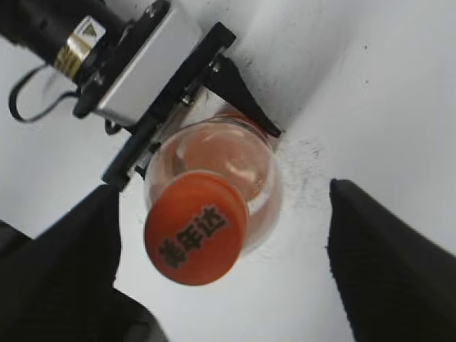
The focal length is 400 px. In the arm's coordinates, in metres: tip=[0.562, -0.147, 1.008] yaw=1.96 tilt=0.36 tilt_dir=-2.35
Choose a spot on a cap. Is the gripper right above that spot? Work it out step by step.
Cap: pixel (195, 229)
Spot straight below the gripper: (225, 215)
Error right in the picture ≈ -0.007 m
Error up in the picture ≈ 0.000 m
Picture right, in the arm's axes = (cos(yaw), sin(yaw)) = (cos(1.96), sin(1.96)) = (-0.379, 0.925)
Picture up, in the arm's axes = (-sin(yaw), cos(yaw)) = (-0.925, -0.379)
Move = error right * picture right + error up * picture up = -0.007 * (-0.379, 0.925) + 0.000 * (-0.925, -0.379) = (0.003, -0.006) m
Target = tip + move = (0.562, -0.147) + (0.003, -0.006) = (0.565, -0.153) m
Distance to move = sqrt(0.003^2 + (-0.006)^2) = 0.007 m
Lined up (within 0.02 m)? 0.007 < 0.02, so yes
